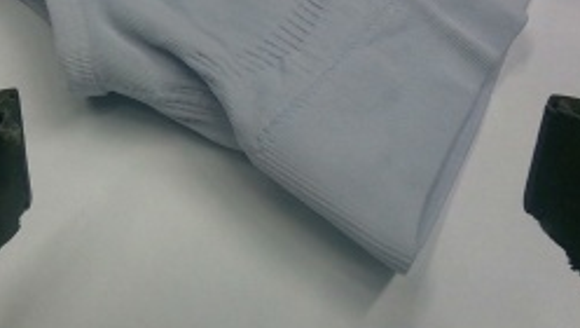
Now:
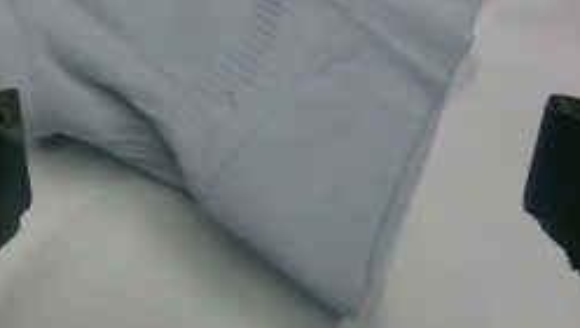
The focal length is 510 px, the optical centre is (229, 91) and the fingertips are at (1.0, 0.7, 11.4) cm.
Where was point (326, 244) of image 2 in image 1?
[377, 202]
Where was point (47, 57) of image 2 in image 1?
[103, 19]
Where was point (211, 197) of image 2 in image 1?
[261, 151]
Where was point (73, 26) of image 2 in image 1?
out of view
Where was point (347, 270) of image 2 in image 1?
[397, 227]
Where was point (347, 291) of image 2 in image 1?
[398, 246]
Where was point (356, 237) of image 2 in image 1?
[407, 198]
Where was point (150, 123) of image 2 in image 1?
[202, 81]
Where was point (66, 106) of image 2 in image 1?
[121, 64]
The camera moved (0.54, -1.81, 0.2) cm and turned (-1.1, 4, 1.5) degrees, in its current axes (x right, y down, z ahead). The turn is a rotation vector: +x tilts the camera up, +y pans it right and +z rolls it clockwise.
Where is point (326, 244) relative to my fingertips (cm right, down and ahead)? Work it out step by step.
Same point in image 1: (377, 202)
Lens distortion: small
Without the rotation = (377, 202) rotated by (1.1, -4, -1.5) degrees = (341, 187)
Disparity in y = 187 - 244 = -57 px
Pixels from centre = 187 - 91 = 96 px
Depth = (focal length · move down - pixels from centre · move ahead) / disparity = (510 · (-1.81) - 96 · 0.2) / (-57) = (-923.1 - 19.2) / (-57) = -942.3 / (-57) = 16.5 cm
Right of the camera = (x - centre x) · depth / focal length = (326 - 229) · 16.5 / 510 = 3.1 cm
Down from the camera = (y - centre y) · depth / focal length = (244 - 91) · 16.5 / 510 = 5.0 cm
Offset = (right, down, depth) - fingertips = (3.1, 5.0, 16.5) - (1.0, 0.7, 11.4) = (2.1, 4.3, 5.1) cm
Between the fingers? no
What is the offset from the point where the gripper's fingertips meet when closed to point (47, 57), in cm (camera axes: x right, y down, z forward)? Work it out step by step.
Same point in image 1: (103, 19)
Lens distortion: small
Without the rotation = (103, 19) rotated by (1.1, -4, -1.5) degrees = (62, 11)
Disparity in y = 11 - 57 = -46 px
Pixels from centre = 11 - 91 = -80 px
Depth = (focal length · move down - pixels from centre · move ahead) / disparity = (510 · (-1.81) - (-80) · 0.2) / (-46) = (-923.1 - (-16)) / (-46) = -907.1 / (-46) = 19.7 cm
Right of the camera = (x - centre x) · depth / focal length = (47 - 229) · 19.7 / 510 = -7.0 cm
Down from the camera = (y - centre y) · depth / focal length = (57 - 91) · 19.7 / 510 = -1.3 cm
Offset = (right, down, depth) - fingertips = (-7.0, -1.3, 19.7) - (1.0, 0.7, 11.4) = (-8.0, -2.0, 8.3) cm
Between the fingers? no
